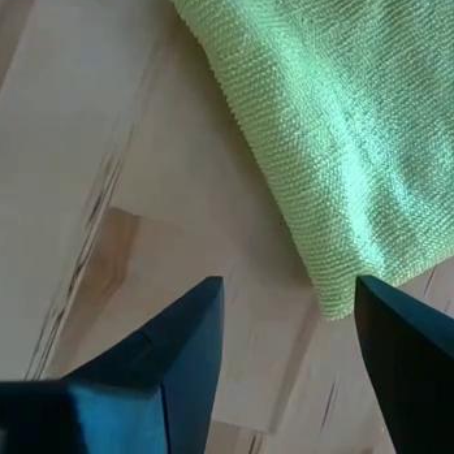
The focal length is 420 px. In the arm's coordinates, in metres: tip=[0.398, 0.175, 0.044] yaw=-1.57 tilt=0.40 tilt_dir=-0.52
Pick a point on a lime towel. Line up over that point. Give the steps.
Lime towel: at (427, 104)
Going straight down, the gripper lands at: (252, 268)
Gap right in the picture ≈ 0.070 m
Gap up in the picture ≈ 0.065 m
Picture right, in the arm's axes = (cos(yaw), sin(yaw)) = (cos(-1.57), sin(-1.57)) = (0.001, -1.000)
Picture up, in the arm's axes = (-sin(yaw), cos(yaw)) = (1.000, 0.001)
Move = gap right * picture right + gap up * picture up = 0.070 * (0.001, -1.000) + 0.065 * (1.000, 0.001) = (0.065, -0.070) m
Goal = tip + move = (0.398, 0.175) + (0.065, -0.070) = (0.463, 0.105) m
Length of the move = sqrt(0.065^2 + (-0.070)^2) = 0.096 m
Lined up already (within 0.02 m)? 0.096 >= 0.02, so no
